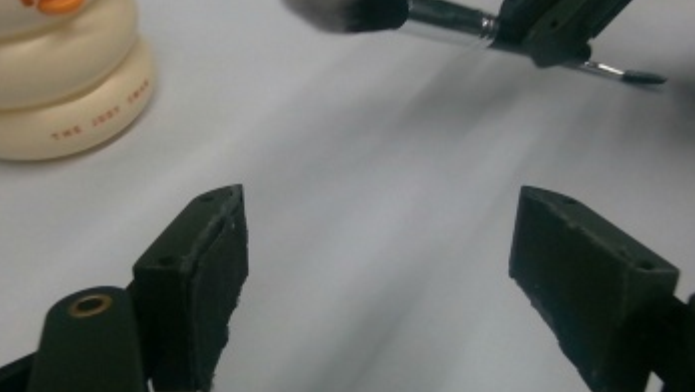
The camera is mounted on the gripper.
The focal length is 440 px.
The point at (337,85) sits 26.2cm from the camera.
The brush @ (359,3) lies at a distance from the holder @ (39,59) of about 12.9cm.
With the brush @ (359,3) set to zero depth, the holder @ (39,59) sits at 2.6cm.
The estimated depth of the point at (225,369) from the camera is 16.2cm.
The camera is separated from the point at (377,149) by 23.5cm.
